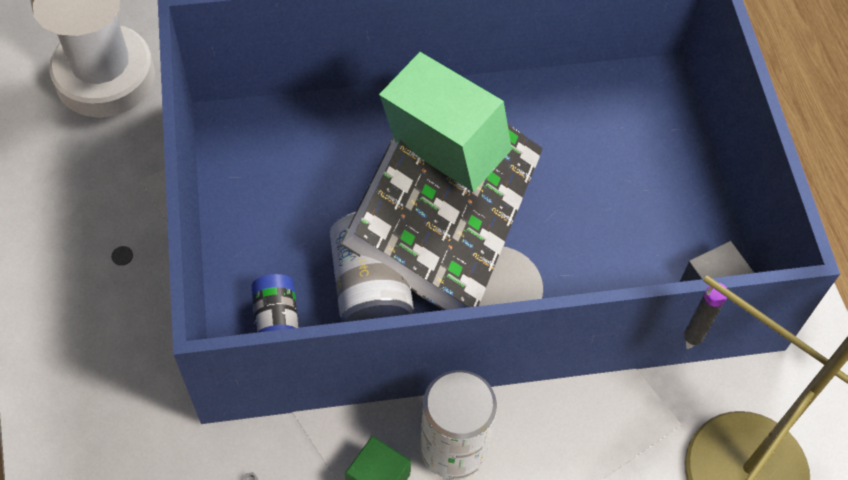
Which is farther from the spot the photo was taken from, pixel (507, 109) or the can at (457, 424)? Pixel (507, 109)
Which is farther from the spot the photo was taken from, the marker at (703, 317) or pixel (209, 215)? Pixel (209, 215)
Which is farther from the spot the photo was taken from, pixel (844, 159) or the book at (440, 221)? Pixel (844, 159)
What's the distance to the block at (447, 121) from the camera position? I need it in centimetres. Roughly is fine. Say it as you would aloud. One hundred twelve centimetres
What's the z-distance of pixel (776, 342) from the camera? I need it in centimetres. Roughly is fine. Say it as you would aloud. One hundred twenty centimetres
